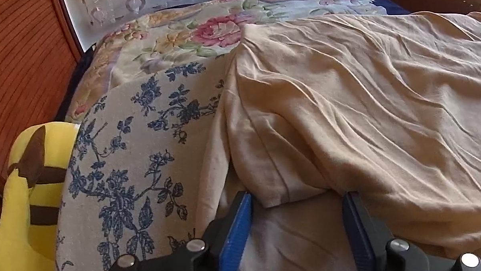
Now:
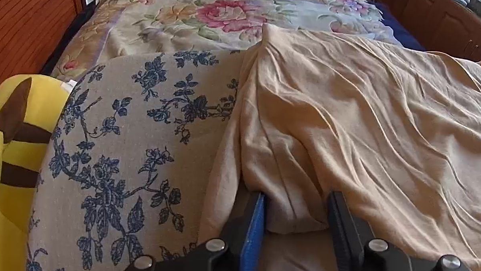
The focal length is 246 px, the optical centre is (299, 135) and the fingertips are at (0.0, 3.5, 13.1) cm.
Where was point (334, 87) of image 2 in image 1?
[312, 63]
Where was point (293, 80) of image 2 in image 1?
[272, 65]
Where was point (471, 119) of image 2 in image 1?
[464, 66]
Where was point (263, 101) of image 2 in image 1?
[243, 89]
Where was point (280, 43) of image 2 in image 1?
[256, 37]
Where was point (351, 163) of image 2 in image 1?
[337, 127]
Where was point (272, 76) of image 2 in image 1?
[250, 66]
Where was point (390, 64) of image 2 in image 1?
[368, 31]
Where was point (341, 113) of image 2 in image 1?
[321, 84]
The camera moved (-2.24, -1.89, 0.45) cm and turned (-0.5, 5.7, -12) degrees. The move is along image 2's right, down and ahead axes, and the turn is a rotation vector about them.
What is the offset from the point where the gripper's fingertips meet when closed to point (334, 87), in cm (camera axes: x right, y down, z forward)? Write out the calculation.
In image 1: (312, 63)
Lens distortion: small
Corrected for the turn = (312, 63) rotated by (0.5, -5.7, 12) degrees = (303, 63)
Parallax in x = 303 - 334 = -31 px
Pixels from centre = 303 - 299 = 4 px
Depth = (focal length * move right - pixels from centre * move ahead) / parallax = (246 * (-2.24) - 4 * 0.45) / (-31) = (-551.04 - 1.8) / (-31) = -552.84 / (-31) = 17.8 cm
Right of the camera = (x - centre x) * depth / focal length = (334 - 299) * 17.8 / 246 = 2.5 cm
Down from the camera = (y - centre y) * depth / focal length = (87 - 135) * 17.8 / 246 = -3.5 cm
From the fingertips = (right, down, depth) - fingertips = (2.5, -3.5, 17.8) - (0.0, 3.5, 13.1) = (2.5, -7.0, 4.7) cm
Would closing now pinch that exact spot? no
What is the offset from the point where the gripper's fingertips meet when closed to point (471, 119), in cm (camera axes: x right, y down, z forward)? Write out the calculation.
In image 1: (464, 66)
Lens distortion: large, but it has little effect on this depth
Corrected for the turn = (464, 66) rotated by (0.5, -5.7, 12) degrees = (441, 99)
Parallax in x = 441 - 471 = -30 px
Pixels from centre = 441 - 299 = 142 px
Depth = (focal length * move right - pixels from centre * move ahead) / parallax = (246 * (-2.24) - 142 * 0.45) / (-30) = (-551.04 - 63.9) / (-30) = -614.94 / (-30) = 20.5 cm
Right of the camera ~ 17.5 cm
Down from the camera ~ -1.6 cm
From the fingertips = (right, down, depth) - fingertips = (17.5, -1.6, 20.5) - (0.0, 3.5, 13.1) = (17.5, -5.1, 7.4) cm
Would closing now pinch that exact spot? no
